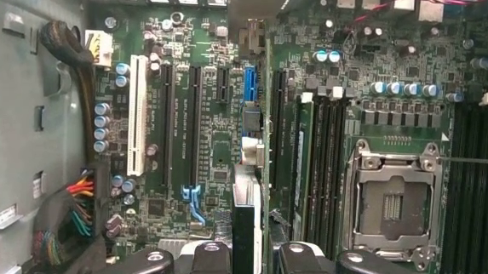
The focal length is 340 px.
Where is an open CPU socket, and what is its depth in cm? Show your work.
Position in the image: (391, 203)
Opposite edges: (352, 203), (439, 207)
Size in pixels = sqrt((439 - 352)^2 + (207 - 203)^2) = 87 px
True size: about 7.1 cm
Depth = focal length * true size / size in pixels = 340 * 7.1 / 87 = 27.7 cm
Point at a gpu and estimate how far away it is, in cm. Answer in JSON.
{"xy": [246, 236], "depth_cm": 12.0}
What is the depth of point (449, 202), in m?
0.261
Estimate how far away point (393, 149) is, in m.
0.257
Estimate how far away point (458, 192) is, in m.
0.260
